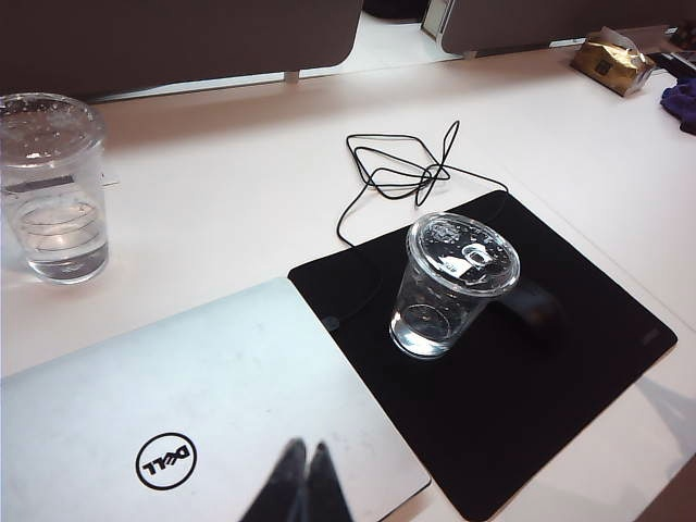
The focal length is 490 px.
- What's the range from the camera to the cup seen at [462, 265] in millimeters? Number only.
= 393
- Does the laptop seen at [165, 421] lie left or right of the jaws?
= left
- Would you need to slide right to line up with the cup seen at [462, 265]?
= yes
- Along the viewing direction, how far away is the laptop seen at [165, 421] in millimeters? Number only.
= 369
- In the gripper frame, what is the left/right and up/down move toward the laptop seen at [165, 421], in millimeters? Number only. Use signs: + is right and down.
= -135, 203
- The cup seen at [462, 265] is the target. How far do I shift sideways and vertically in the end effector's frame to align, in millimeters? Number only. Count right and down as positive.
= 91, 114
